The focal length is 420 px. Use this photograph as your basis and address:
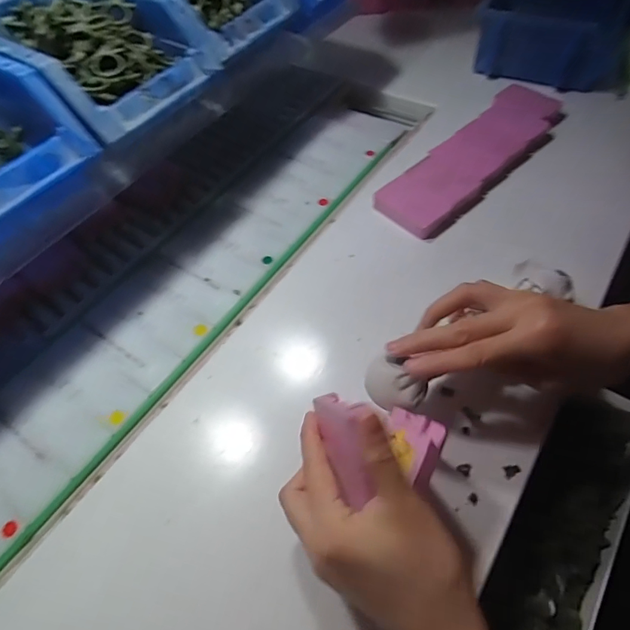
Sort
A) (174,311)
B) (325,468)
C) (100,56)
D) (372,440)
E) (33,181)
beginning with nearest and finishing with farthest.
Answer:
(372,440) < (325,468) < (33,181) < (100,56) < (174,311)

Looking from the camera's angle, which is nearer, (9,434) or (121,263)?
(9,434)

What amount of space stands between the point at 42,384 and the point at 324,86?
1.651 ft

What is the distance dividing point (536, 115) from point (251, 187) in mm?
329

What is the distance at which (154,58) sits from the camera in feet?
1.148

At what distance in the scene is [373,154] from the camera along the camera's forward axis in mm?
487

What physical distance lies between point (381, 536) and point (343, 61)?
2.083ft

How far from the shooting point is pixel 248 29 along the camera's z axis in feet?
1.268

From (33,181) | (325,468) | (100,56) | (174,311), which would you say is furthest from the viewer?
(174,311)

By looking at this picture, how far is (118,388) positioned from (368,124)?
411 millimetres

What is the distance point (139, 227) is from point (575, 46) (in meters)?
0.530

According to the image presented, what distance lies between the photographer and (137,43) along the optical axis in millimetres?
348

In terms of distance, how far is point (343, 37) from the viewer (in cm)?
62.8

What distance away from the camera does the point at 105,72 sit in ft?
1.040

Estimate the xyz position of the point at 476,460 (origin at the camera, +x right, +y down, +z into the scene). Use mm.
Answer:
(115, 103, 301)

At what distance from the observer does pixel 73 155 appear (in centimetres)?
30.0

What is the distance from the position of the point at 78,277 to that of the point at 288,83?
14.91 inches

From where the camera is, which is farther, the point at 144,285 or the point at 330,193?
the point at 330,193

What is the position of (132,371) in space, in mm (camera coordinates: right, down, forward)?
(-153, 47, 355)

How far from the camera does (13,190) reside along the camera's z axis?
11.12 inches

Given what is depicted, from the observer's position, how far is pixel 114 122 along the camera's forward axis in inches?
12.30

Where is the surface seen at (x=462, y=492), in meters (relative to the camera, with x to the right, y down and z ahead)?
(0.101, 0.121, 0.290)

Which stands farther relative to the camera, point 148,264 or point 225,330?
point 148,264
